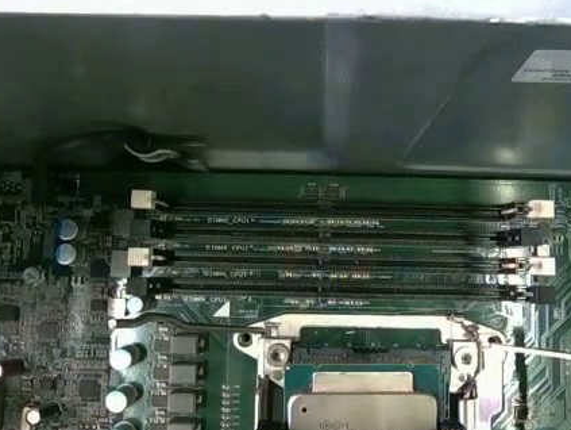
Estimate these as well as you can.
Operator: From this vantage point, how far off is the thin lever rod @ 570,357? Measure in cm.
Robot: 19.3 cm
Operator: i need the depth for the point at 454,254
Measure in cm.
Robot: 19.9 cm
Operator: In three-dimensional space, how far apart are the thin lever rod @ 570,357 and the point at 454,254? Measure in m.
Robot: 0.059 m
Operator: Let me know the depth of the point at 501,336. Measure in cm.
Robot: 19.6 cm
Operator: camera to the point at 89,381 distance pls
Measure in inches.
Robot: 8.1 in
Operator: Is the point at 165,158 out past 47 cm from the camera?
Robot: no
